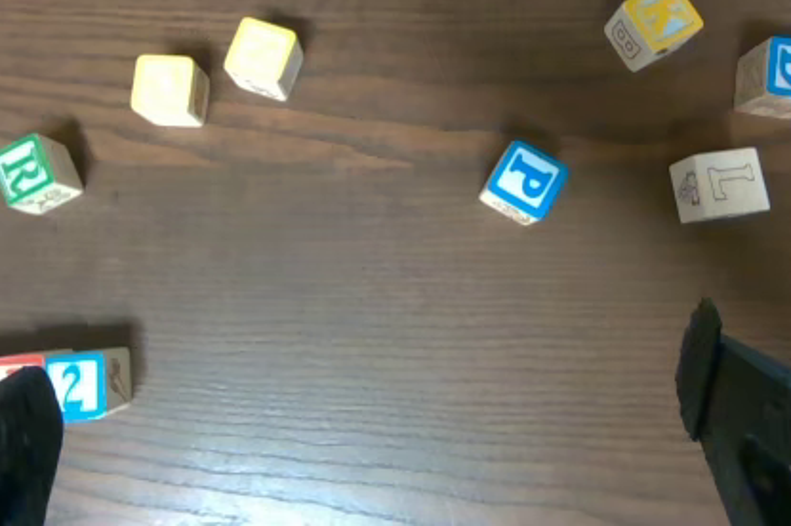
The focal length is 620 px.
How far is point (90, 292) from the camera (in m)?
0.329
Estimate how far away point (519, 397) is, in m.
0.307
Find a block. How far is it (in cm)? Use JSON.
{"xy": [719, 189], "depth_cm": 29.0}
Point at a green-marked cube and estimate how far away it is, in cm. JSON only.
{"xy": [33, 164], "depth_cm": 31.2}
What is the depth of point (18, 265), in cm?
33.4
